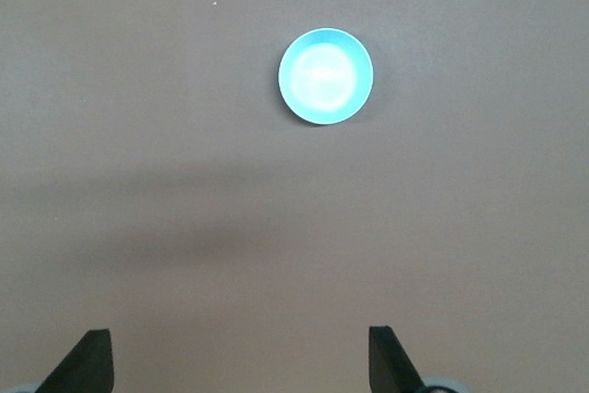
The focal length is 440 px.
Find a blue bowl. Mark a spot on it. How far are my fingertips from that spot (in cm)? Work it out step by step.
Where the fingertips would meet: pixel (241, 335), depth ≈ 16.4 cm
Blue bowl: pixel (326, 68), depth ≈ 58.9 cm
Forward = object depth − fingertip depth = 58.9 − 16.4 = 42.5 cm
Right of the fingertips ≈ 8.7 cm
Down from the fingertips ≈ -20.6 cm
Distance = √(forward² + right² + down²) = √(42.5² + 8.7² + (-20.6)²) = 48.0 cm
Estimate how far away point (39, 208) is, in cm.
64.2
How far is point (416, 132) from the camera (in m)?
0.604
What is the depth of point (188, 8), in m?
0.586
